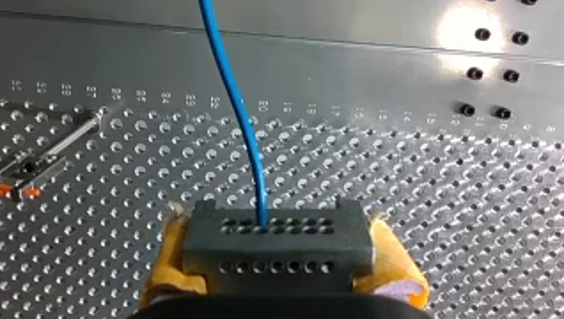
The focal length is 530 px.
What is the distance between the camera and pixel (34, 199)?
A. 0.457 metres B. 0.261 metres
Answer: A
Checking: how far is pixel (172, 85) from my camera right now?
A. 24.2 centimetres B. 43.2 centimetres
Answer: B
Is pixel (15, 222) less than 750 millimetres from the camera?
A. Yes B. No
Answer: A
